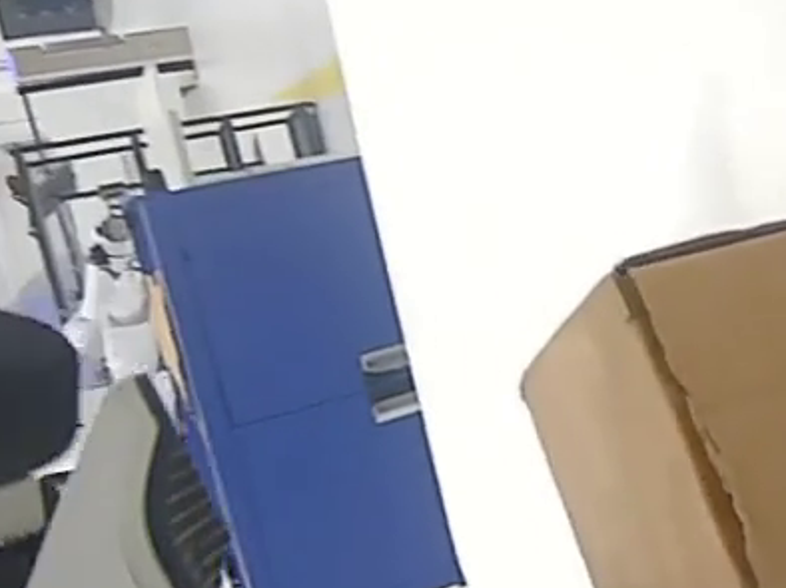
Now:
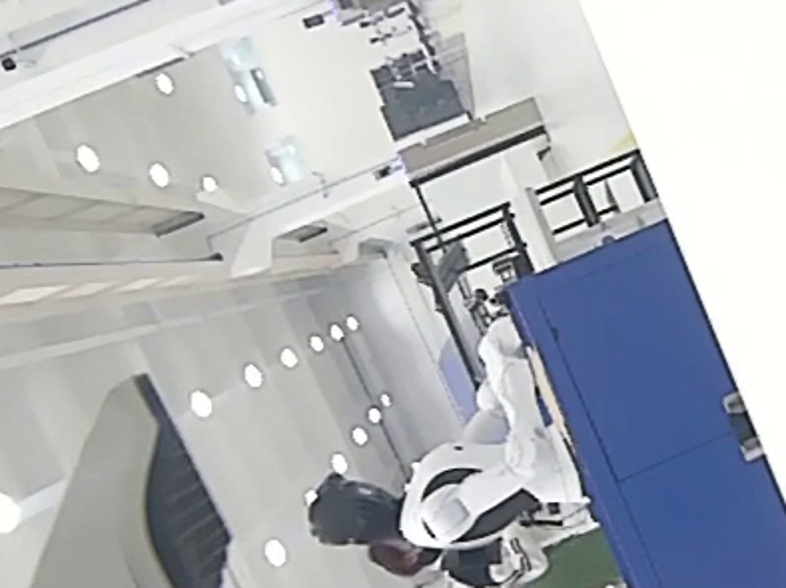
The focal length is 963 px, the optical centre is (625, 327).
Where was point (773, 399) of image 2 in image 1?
[436, 322]
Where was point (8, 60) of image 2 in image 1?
out of view
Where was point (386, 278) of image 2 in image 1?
out of view
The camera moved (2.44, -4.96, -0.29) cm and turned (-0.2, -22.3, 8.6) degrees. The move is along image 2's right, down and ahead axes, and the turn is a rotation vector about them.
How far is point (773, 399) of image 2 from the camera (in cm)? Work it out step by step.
Same point in image 1: (436, 322)
Lens distortion: small
With the camera's turn undone = (436, 322) rotated by (0.2, 22.3, -8.6) degrees = (815, 318)
Shift in y = 318 − 399 = -81 px
Pixels from centre = 318 − 327 = -9 px
Depth = (focal length × move down − pixels from centre × move ahead) ÷ shift = (963 × (-4.96) − (-9) × (-0.29)) ÷ (-81) = (-4776.48 − 2.61) ÷ (-81) = -4779.09 ÷ (-81) = 59.0 cm
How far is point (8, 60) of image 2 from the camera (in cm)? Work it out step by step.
Same point in image 1: out of view, so can't triangulate
Depth ≈ 477.7 cm
